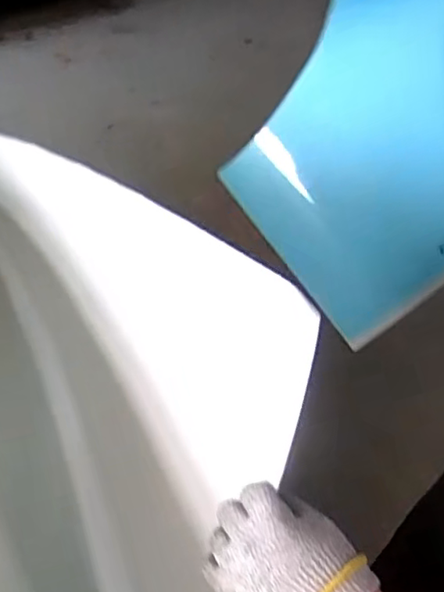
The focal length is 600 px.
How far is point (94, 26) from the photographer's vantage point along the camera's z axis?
2.344m

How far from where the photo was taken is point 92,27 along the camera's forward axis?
7.652 feet

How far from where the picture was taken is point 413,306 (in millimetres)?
926

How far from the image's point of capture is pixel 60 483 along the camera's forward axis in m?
0.842

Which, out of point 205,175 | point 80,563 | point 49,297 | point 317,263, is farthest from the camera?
point 205,175

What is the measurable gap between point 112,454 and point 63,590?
0.207m

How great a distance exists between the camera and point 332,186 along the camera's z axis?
3.183 feet

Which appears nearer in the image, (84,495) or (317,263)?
(84,495)

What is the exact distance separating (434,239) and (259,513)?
0.617 m

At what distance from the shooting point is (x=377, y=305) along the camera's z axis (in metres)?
0.938

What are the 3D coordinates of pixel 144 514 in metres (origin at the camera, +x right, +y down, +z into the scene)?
(-0.115, 0.322, 0.841)

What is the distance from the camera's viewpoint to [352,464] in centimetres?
93.4

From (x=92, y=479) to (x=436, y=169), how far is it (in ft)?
2.168

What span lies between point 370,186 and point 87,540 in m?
0.673

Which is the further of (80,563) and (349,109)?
(349,109)

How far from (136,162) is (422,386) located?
1230mm

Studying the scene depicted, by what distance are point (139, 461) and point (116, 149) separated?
123.6 cm

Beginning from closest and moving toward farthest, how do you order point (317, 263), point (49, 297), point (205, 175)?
1. point (49, 297)
2. point (317, 263)
3. point (205, 175)

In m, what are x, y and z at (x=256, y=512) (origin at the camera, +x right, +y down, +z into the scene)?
(0.024, 0.150, 0.400)

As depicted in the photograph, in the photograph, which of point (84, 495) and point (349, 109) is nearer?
point (84, 495)

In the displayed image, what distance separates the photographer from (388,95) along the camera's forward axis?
0.903 m

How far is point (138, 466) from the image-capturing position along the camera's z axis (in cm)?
87.0

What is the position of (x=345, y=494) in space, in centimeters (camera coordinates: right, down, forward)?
(19.6, 31.5, 92.5)
